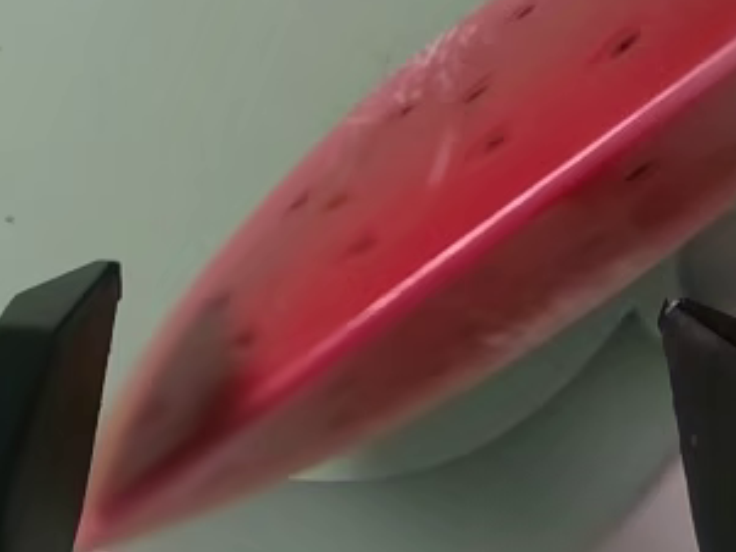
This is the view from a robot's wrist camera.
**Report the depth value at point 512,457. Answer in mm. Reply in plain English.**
Close to 185 millimetres.

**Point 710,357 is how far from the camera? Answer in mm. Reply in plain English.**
Depth: 115 millimetres.

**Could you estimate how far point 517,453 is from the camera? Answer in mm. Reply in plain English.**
Roughly 184 millimetres.

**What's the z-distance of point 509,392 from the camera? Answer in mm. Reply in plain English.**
Close to 181 millimetres.

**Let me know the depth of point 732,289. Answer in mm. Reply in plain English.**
Roughly 166 millimetres.

